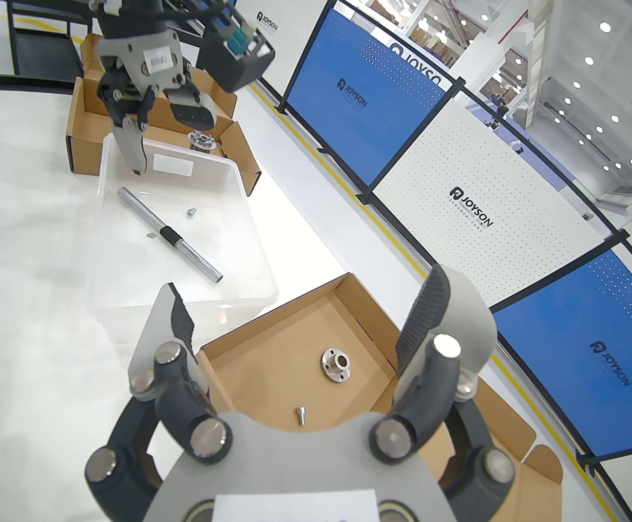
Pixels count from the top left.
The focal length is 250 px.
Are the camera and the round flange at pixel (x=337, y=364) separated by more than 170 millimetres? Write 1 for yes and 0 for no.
1

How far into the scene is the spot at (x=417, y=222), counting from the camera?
1349 millimetres.

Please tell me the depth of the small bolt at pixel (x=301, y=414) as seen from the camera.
320 millimetres.

